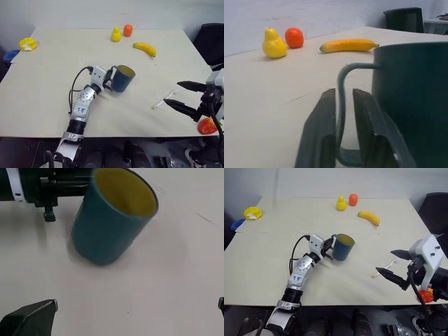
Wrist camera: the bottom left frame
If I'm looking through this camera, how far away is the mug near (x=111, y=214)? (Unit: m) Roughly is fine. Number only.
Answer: 0.23
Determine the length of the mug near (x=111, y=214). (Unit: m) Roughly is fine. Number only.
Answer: 0.12
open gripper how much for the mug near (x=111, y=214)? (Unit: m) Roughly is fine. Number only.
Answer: 0.07
